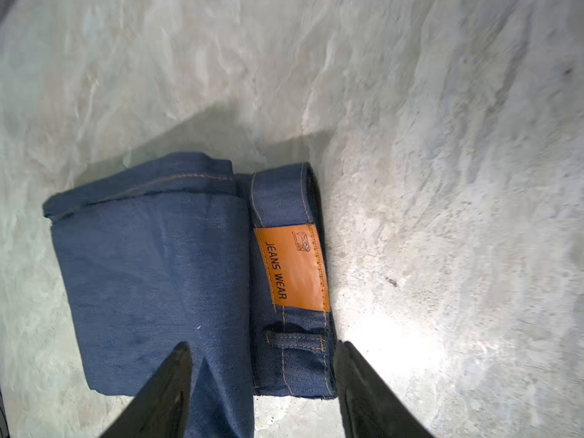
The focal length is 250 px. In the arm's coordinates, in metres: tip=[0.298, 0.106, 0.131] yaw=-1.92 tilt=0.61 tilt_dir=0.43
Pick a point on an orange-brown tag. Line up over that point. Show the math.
Orange-brown tag: pixel (290, 250)
Where the gripper would land: (320, 280)
Error right in the picture ≈ -0.022 m
Error up in the picture ≈ 0.020 m
Picture right, in the arm's axes = (cos(yaw), sin(yaw)) = (cos(-1.92), sin(-1.92)) = (-0.342, -0.940)
Picture up, in the arm's axes = (-sin(yaw), cos(yaw)) = (0.940, -0.342)
Move = error right * picture right + error up * picture up = -0.022 * (-0.342, -0.940) + 0.020 * (0.940, -0.342) = (0.026, 0.014) m
Target = tip + move = (0.298, 0.106) + (0.026, 0.014) = (0.324, 0.120) m
Distance to move = sqrt(0.026^2 + 0.014^2) = 0.030 m
Lined up before the move (within 0.02 m)? 0.030 >= 0.02, so no
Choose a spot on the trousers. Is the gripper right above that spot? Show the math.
Trousers: pixel (152, 289)
Where the gripper would land: (320, 280)
Error right in the picture ≈ -0.159 m
Error up in the picture ≈ -0.026 m
Picture right, in the arm's axes = (cos(yaw), sin(yaw)) = (cos(-1.92), sin(-1.92)) = (-0.342, -0.940)
Picture up, in the arm's axes = (-sin(yaw), cos(yaw)) = (0.940, -0.342)
Move = error right * picture right + error up * picture up = -0.159 * (-0.342, -0.940) + (-0.026) * (0.940, -0.342) = (0.030, 0.158) m
Target = tip + move = (0.298, 0.106) + (0.030, 0.158) = (0.328, 0.264) m
Distance to move = sqrt(0.030^2 + 0.158^2) = 0.161 m
Lined up (within 0.02 m)? 0.161 >= 0.02, so no
